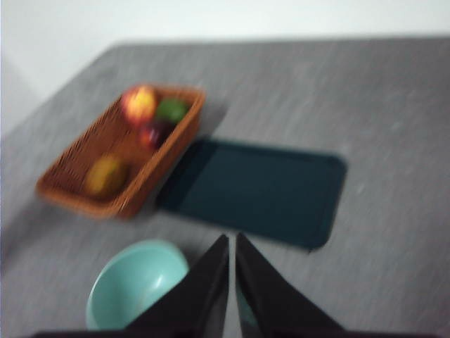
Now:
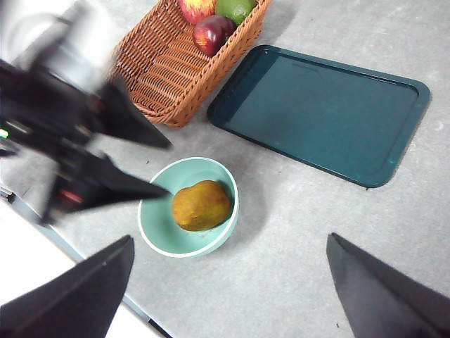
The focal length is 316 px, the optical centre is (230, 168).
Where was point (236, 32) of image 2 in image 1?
[174, 132]
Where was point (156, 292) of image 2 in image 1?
out of view
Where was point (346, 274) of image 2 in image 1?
on the gripper
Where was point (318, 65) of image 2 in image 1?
[251, 150]
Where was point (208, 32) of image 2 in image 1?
[150, 132]
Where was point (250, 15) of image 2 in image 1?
[186, 115]
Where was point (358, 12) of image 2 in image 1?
[277, 105]
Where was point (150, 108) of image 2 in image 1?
[98, 206]
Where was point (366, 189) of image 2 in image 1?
[308, 252]
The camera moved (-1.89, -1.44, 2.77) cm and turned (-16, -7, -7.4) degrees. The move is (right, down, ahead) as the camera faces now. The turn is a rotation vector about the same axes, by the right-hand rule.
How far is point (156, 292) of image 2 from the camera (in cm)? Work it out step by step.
Match in image 1: out of view, so can't triangulate
Estimated depth ≈ 37.5 cm
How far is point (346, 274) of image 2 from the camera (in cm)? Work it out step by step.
Match in image 1: it moves with the camera, so can't triangulate
Estimated depth ≈ 10.4 cm
